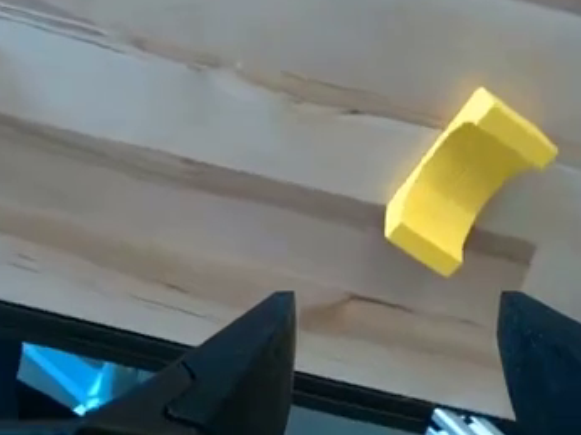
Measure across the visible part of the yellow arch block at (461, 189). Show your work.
True size ≈ 6.3 cm
Endpoints: (410, 254), (521, 116)
Apparent size = √((521 − 410)² + (254 − 116)²) = 177 px
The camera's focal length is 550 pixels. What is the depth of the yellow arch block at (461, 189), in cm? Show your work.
Depth = focal length × true size ÷ apparent size = 550 × 6.3 ÷ 177 = 19.6 cm
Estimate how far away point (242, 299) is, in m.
0.250
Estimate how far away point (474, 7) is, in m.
0.194
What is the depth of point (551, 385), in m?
0.084
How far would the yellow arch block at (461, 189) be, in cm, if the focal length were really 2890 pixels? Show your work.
Depth = focal length × true size ÷ apparent size = 2890 × 6.3 ÷ 177 = 102.9 cm
